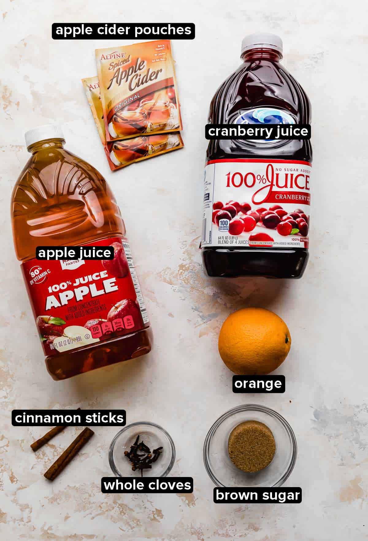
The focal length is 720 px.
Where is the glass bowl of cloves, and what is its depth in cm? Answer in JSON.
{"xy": [142, 451], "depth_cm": 80.5}
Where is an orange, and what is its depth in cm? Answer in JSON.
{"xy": [253, 341], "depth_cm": 75.2}
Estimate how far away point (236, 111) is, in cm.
77.0
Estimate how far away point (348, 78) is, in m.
0.83
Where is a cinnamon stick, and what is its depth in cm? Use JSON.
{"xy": [69, 454], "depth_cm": 81.2}
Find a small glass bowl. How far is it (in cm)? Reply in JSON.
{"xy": [224, 461], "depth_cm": 79.5}
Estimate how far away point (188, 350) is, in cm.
82.8
